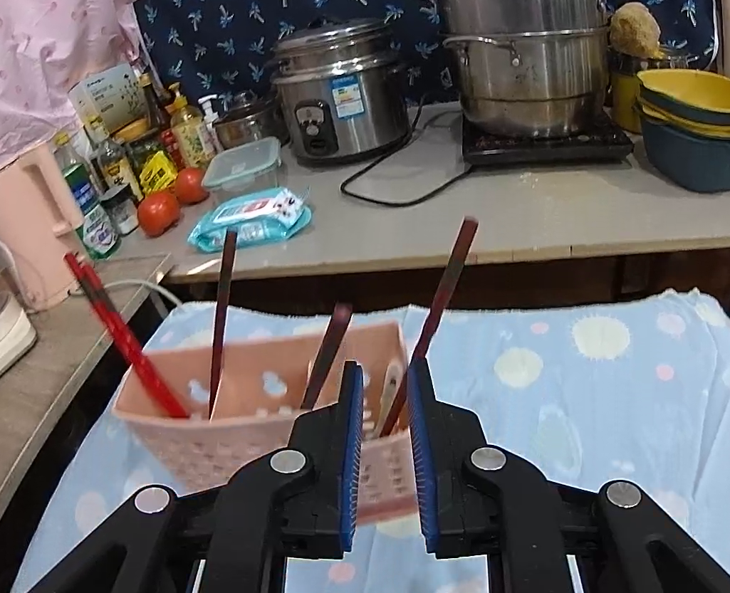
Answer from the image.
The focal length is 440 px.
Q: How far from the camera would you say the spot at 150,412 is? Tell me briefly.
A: Roughly 11 inches from the viewpoint.
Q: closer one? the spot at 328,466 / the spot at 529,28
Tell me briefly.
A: The spot at 328,466.
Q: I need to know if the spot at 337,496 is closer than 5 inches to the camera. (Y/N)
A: Y
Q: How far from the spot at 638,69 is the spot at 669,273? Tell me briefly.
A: About 15 inches.
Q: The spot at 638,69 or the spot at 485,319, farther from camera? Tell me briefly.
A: Probably the spot at 638,69.
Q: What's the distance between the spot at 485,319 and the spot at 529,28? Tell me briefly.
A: 16 inches or so.
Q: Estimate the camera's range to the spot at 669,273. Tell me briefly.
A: That's 23 inches.
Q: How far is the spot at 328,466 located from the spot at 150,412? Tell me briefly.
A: Just about 9 inches.
